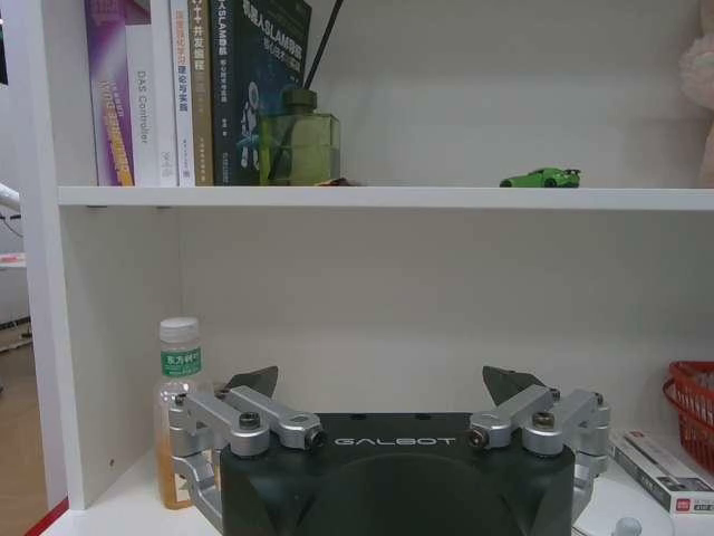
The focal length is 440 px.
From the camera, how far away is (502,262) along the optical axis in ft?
2.095

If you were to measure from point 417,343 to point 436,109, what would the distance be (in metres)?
0.340

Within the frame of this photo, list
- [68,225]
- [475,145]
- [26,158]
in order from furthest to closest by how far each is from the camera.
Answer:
[26,158] > [475,145] > [68,225]

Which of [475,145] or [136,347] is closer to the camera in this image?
[136,347]

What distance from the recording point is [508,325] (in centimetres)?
65.0

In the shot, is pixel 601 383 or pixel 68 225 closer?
pixel 68 225

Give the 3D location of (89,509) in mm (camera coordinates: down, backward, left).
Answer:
(258, -476, 294)

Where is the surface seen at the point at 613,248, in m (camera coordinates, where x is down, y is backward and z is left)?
(-0.037, -0.623, -0.364)

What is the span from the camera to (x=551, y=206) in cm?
39.0

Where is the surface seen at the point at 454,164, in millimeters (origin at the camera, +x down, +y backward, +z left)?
(-156, -624, -137)

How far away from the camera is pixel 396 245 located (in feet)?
2.125

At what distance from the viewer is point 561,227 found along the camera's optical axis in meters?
0.625

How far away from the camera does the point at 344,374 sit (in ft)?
2.235

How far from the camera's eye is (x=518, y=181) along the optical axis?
0.472 m

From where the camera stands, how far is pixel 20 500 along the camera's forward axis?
163.4cm

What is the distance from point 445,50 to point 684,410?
57.8 centimetres

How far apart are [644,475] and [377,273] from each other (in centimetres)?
41.9

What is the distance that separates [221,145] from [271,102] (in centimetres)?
11.7

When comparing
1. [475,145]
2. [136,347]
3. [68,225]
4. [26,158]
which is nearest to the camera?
[68,225]

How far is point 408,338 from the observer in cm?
66.5

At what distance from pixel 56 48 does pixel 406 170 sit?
42.4 centimetres

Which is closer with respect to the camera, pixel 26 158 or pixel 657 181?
pixel 657 181
